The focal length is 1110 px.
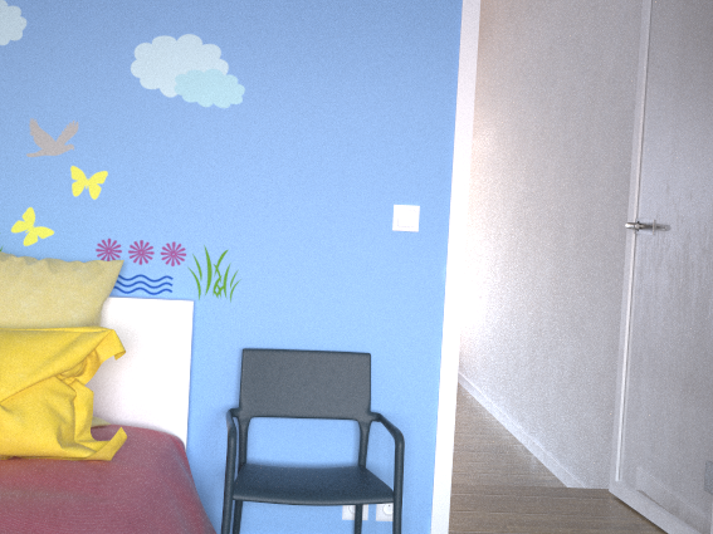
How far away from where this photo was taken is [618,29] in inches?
209

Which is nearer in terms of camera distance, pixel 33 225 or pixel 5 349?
pixel 5 349

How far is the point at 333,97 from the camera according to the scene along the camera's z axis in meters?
3.37

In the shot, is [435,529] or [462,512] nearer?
[435,529]

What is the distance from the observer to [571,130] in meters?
6.04

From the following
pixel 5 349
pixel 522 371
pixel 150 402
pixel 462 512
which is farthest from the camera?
pixel 522 371

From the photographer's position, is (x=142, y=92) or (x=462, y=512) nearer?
(x=142, y=92)

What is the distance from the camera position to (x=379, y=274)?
3.42 metres

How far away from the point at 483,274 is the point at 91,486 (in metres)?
5.92

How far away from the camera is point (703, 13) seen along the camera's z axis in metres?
3.92

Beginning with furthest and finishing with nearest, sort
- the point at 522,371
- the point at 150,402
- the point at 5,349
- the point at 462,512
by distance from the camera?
the point at 522,371 > the point at 462,512 > the point at 150,402 > the point at 5,349

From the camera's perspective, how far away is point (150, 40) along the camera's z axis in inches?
131

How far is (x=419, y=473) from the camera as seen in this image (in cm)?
347

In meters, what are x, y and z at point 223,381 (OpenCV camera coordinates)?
(-0.41, 0.35, 3.40)

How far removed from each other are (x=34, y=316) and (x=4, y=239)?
43 cm

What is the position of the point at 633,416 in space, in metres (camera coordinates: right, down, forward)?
(1.08, 0.58, 4.37)

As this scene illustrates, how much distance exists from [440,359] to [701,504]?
42.9 inches

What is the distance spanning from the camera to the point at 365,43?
133 inches

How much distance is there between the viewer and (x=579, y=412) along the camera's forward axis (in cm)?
565

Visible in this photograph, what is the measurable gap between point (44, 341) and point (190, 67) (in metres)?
1.02

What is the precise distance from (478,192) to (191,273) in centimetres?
541

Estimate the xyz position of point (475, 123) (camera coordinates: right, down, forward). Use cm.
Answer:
(94, -113, 880)

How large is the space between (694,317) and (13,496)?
2468 mm
